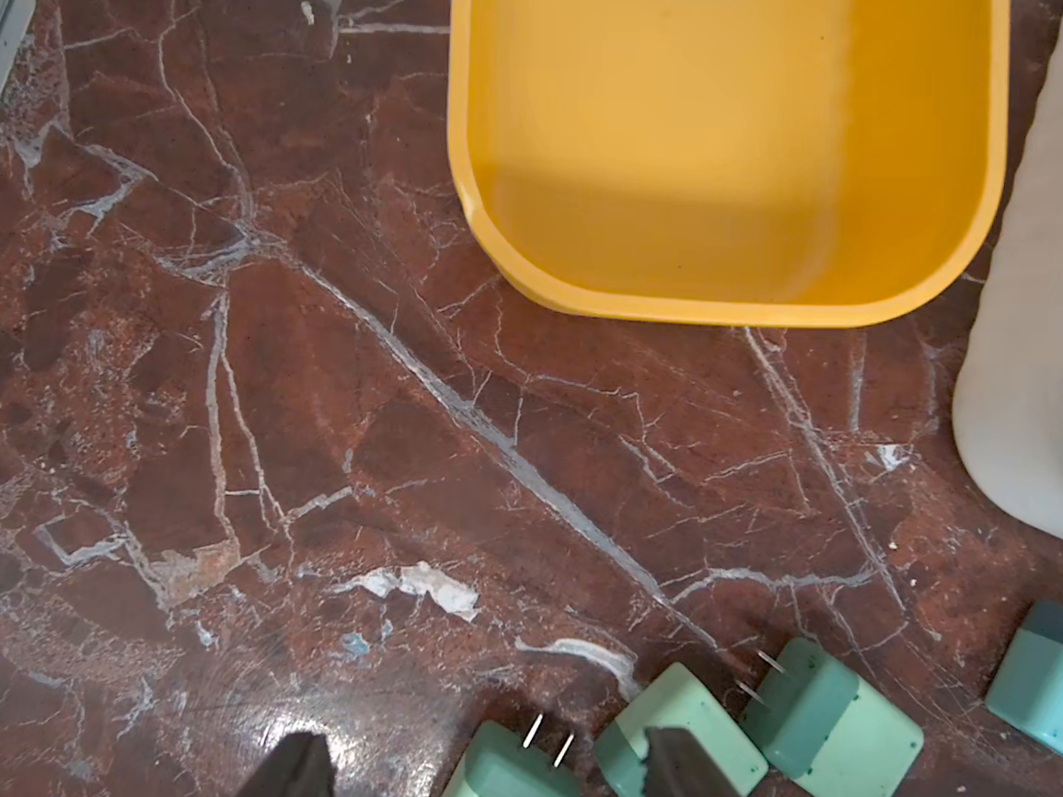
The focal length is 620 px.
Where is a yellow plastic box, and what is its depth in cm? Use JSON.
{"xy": [725, 98], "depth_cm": 24.1}
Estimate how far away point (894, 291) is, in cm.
18.2
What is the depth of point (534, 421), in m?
0.239
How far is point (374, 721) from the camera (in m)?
0.233
